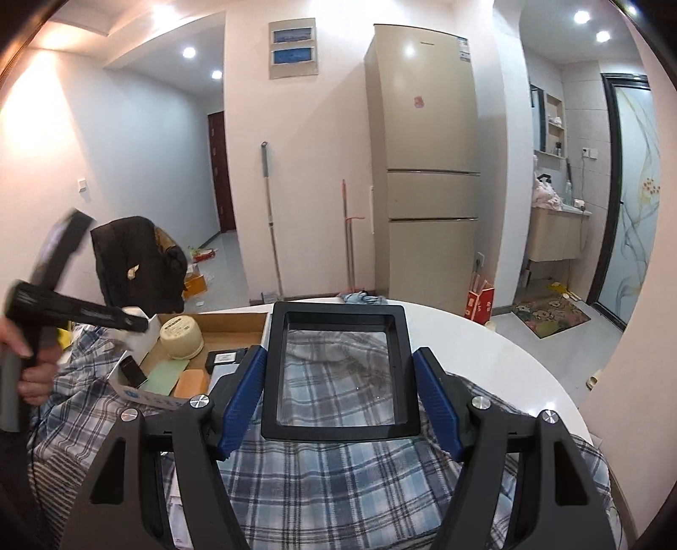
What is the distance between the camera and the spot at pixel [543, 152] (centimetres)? 146.3 centimetres.
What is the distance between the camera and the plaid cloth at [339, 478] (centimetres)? 20.2 centimetres.
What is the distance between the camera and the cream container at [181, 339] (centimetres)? 34.0 centimetres.
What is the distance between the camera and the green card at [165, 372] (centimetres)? 31.8 centimetres.
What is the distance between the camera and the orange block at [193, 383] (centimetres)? 29.2 centimetres.
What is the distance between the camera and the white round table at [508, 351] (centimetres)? 34.0 centimetres.
